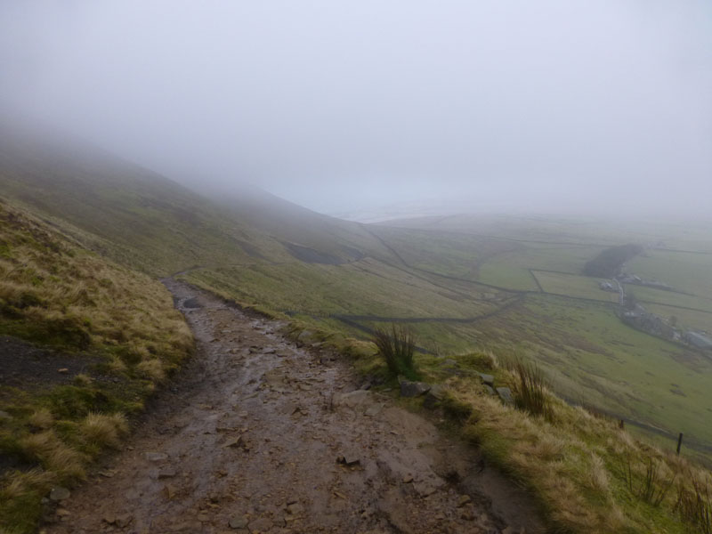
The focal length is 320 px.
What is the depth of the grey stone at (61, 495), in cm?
488.9
